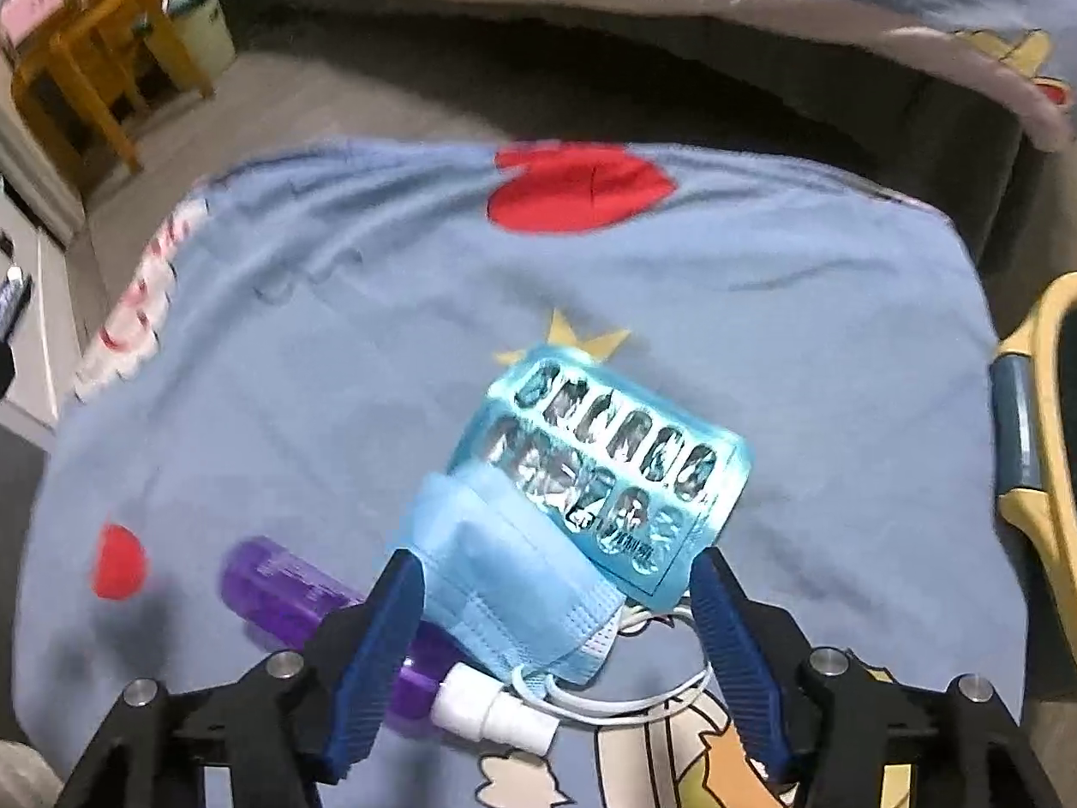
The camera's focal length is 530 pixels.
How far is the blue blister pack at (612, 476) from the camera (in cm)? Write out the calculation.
Physical size ≈ 9.8 cm
Edges: (483, 401), (717, 537)
Size in the image = √((717 - 483)² + (537 - 401)²) = 271 px
Depth = focal length × physical size / size in the image = 530 × 9.8 / 271 = 19.2 cm
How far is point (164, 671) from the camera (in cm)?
16.5
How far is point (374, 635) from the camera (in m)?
0.088
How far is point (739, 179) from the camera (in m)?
0.237
